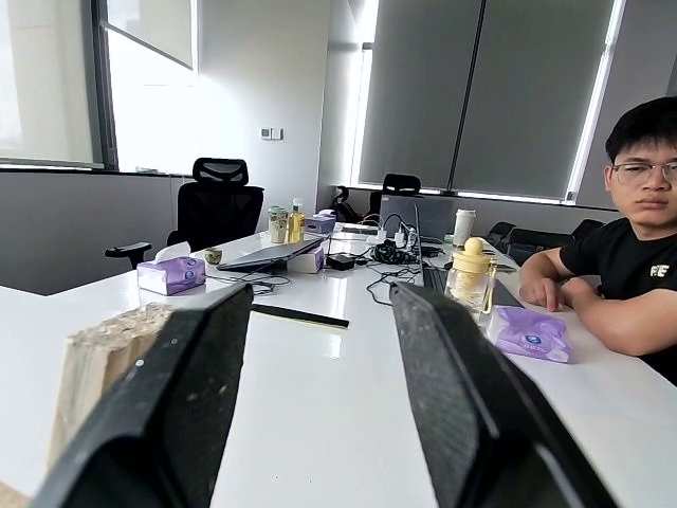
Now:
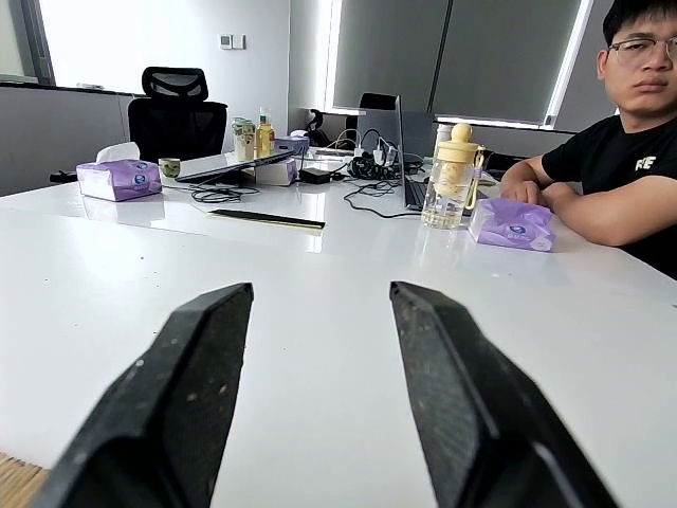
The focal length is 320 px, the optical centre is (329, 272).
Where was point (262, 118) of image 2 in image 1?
[295, 207]
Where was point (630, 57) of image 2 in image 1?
[631, 177]
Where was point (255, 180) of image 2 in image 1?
[286, 268]
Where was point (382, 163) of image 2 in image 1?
[403, 245]
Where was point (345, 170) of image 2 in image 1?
[368, 255]
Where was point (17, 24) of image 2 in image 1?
[88, 118]
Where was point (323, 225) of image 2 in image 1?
[347, 325]
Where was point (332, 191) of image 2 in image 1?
[356, 277]
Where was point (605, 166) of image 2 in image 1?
[621, 268]
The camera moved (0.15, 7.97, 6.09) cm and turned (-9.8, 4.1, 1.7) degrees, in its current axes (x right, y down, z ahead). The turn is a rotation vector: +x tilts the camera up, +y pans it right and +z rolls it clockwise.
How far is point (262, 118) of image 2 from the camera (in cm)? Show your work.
Same point in image 1: (295, 207)
Lens distortion: small
Corrected for the turn = (295, 207) rotated by (9.8, -4.1, -1.7) degrees = (266, 148)
Parallax in y = 148 - 118 = 30 px
Pixels from centre = 148 - 272 = -124 px
Depth = (focal length * move down - pixels from centre * move ahead) / parallax = (320 * 7.97 - (-124) * 6.09) / 30 = (2550.4 - (-755.16)) / 30 = 3305.56 / 30 = 110.2 cm
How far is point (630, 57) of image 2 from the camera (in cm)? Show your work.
Same point in image 1: (631, 177)
Lens distortion: too large to triangulate
Estimated depth ≈ 58.8 cm
